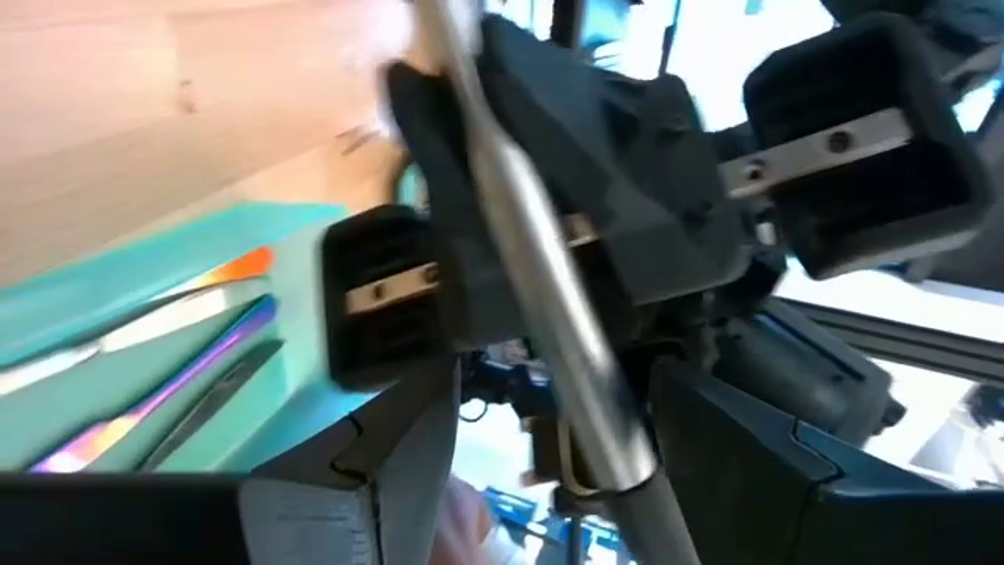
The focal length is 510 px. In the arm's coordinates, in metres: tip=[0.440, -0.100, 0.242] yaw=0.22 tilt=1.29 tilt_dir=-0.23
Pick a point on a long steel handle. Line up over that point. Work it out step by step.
Long steel handle: pixel (534, 267)
Where the gripper would land: left of the picture
Error right in the picture ≈ 0.017 m
Error up in the picture ≈ 0.015 m
Picture right, in the arm's axes = (cos(yaw), sin(yaw)) = (cos(0.22), sin(0.22)) = (0.976, 0.218)
Picture up, in the arm's axes = (-sin(yaw), cos(yaw)) = (-0.218, 0.976)
Move = error right × picture right + error up × picture up = 0.017 × (0.976, 0.218) + 0.015 × (-0.218, 0.976) = (0.013, 0.018) m
Goal = tip + move = (0.440, -0.100) + (0.013, 0.018) = (0.453, -0.082) m
Length of the move = √(0.013² + 0.018²) = 0.022 m
Already lined up (within 0.02 m)? 0.022 ≥ 0.02, so no
